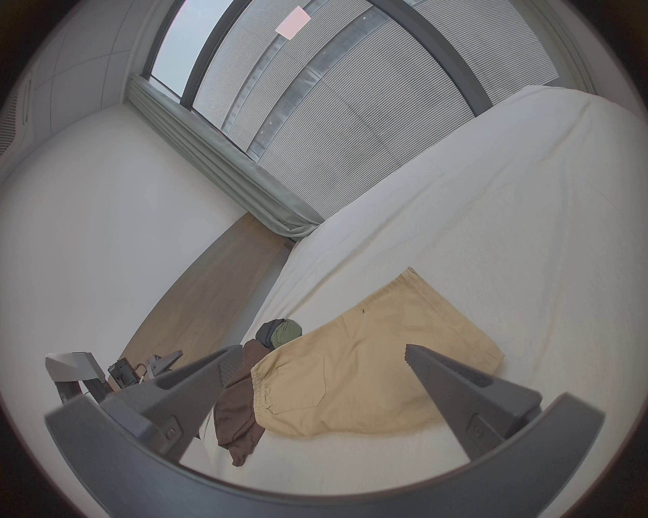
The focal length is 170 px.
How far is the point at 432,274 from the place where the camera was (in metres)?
0.301

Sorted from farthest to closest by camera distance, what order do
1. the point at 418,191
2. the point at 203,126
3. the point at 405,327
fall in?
1. the point at 203,126
2. the point at 418,191
3. the point at 405,327

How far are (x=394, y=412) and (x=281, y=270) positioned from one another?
1.165 m

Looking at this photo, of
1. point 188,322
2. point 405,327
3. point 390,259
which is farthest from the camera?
point 188,322

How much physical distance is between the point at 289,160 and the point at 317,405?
133.8 cm

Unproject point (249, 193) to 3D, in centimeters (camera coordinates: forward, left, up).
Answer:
(117.4, 53.7, 48.0)

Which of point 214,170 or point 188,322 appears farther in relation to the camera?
point 214,170

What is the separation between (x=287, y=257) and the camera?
1346 mm

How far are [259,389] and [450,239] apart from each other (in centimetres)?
56.3

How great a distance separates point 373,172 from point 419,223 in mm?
797

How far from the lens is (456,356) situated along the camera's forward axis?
0.170 metres

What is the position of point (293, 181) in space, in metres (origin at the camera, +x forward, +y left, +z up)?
(1.241, 0.226, 0.586)

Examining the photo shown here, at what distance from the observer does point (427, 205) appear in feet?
1.473

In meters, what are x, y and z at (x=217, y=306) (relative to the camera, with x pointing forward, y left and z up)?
(0.878, 0.595, -0.261)

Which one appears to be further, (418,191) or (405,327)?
(418,191)

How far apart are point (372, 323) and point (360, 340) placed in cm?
4.0

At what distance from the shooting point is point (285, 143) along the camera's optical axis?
107.5 centimetres

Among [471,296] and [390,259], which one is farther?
[390,259]

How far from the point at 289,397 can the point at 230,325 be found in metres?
0.730

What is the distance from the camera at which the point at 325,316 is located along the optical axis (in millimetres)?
473

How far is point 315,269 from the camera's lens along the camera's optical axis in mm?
752

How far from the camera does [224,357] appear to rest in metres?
0.071

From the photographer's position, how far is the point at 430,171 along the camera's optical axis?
0.566m
